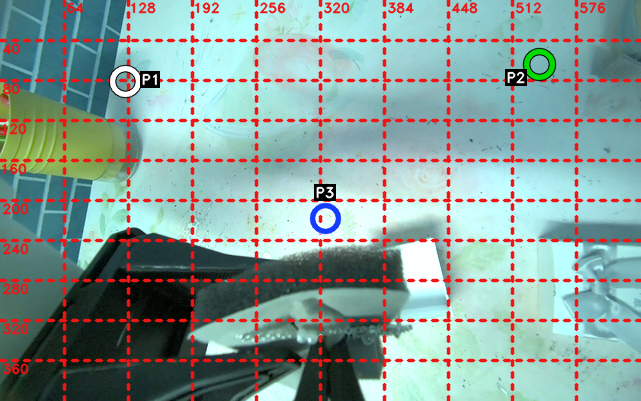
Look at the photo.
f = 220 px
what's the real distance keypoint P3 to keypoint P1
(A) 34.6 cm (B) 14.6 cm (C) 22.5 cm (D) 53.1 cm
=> (D)
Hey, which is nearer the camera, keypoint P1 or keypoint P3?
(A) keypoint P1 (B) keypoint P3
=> (B)
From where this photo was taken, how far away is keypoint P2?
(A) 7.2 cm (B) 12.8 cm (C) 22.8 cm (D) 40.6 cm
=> (C)
